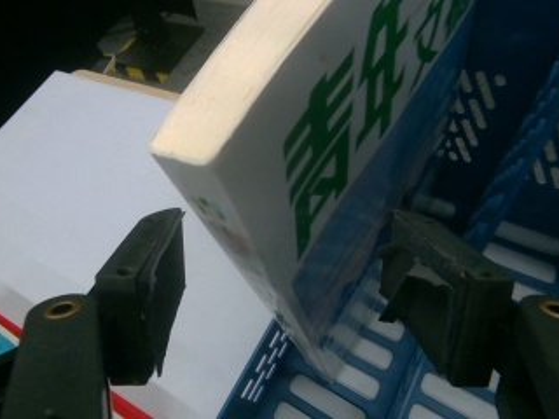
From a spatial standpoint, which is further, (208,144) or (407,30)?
(407,30)

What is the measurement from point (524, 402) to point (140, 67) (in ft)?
5.575

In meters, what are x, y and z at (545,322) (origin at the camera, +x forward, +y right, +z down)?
(0.067, 0.045, 0.019)

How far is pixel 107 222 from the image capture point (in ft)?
1.304

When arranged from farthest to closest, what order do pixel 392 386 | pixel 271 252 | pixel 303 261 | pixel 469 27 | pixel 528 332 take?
pixel 392 386
pixel 469 27
pixel 303 261
pixel 271 252
pixel 528 332

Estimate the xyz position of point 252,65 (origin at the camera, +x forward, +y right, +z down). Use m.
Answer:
(0.071, -0.005, -0.027)

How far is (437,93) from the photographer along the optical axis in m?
0.220

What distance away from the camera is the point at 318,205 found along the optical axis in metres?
0.135

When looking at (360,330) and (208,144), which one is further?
(360,330)

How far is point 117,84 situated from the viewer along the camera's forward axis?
0.523 meters

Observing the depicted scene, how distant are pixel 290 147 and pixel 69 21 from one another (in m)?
1.619

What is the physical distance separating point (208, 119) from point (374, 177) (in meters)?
0.117

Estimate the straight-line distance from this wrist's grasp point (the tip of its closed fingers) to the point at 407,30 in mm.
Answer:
96

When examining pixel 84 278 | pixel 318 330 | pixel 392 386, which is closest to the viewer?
pixel 318 330

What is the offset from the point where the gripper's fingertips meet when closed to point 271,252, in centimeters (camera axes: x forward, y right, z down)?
(0.5, -0.2, 0.4)

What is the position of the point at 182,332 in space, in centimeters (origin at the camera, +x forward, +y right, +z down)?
(32.6, -8.5, 10.8)

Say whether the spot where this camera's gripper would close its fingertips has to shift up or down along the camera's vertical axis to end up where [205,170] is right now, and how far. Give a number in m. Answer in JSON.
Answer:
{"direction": "up", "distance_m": 0.017}

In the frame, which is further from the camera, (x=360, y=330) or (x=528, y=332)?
(x=360, y=330)

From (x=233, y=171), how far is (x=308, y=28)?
0.122ft

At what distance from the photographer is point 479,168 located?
1.014ft

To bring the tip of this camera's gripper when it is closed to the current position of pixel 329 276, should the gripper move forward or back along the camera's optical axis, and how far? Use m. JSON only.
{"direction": "forward", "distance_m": 0.064}

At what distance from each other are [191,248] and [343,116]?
27.2 cm

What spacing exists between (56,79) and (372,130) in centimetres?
56.2

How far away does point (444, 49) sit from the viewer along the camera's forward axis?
0.199 meters

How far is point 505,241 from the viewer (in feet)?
1.067

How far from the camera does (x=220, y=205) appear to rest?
0.075 m

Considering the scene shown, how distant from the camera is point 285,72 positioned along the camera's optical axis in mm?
72
